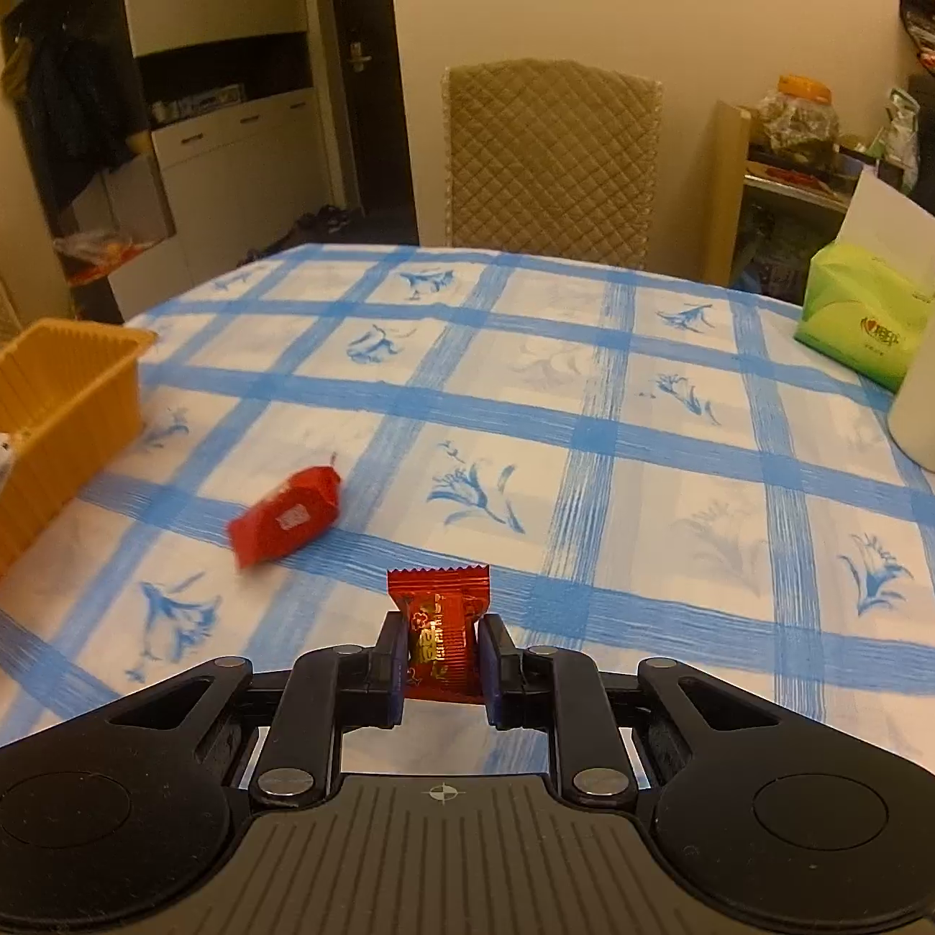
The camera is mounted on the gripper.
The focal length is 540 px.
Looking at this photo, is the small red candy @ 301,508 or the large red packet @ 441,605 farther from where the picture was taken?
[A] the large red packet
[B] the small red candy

[B] the small red candy

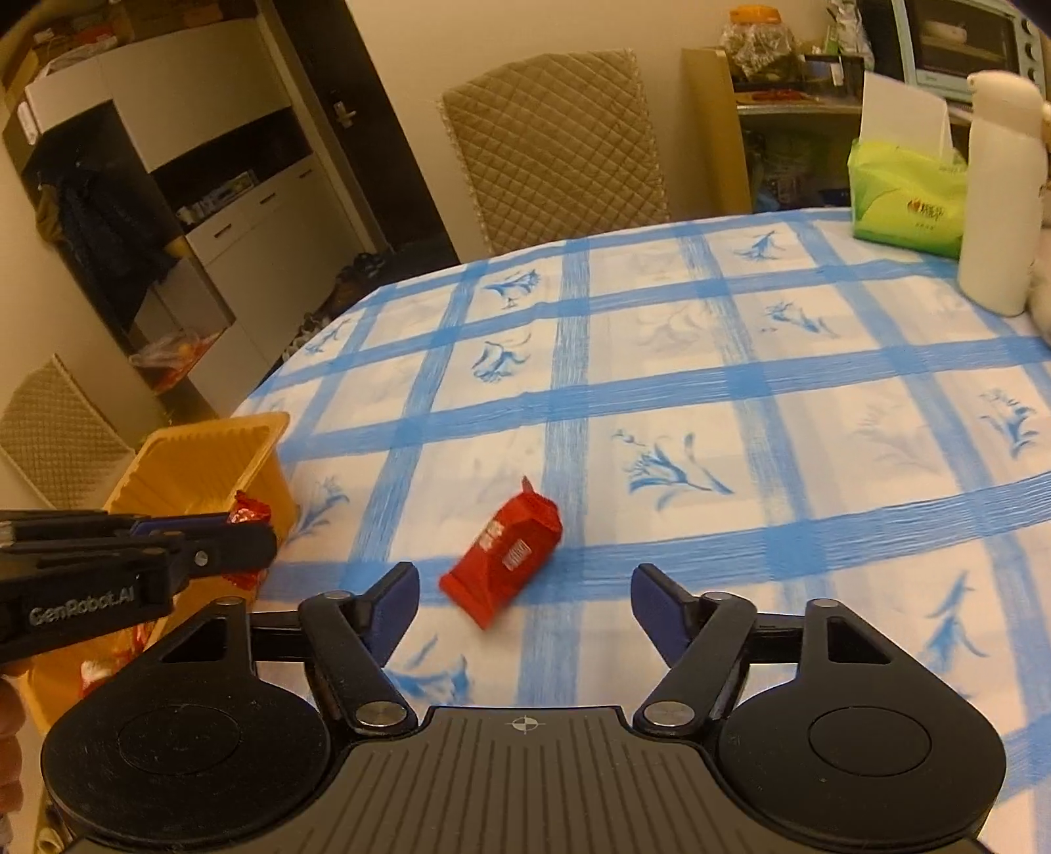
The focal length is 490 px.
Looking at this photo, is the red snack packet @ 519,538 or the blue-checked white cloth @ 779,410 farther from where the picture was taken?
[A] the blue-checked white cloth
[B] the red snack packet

[A] the blue-checked white cloth

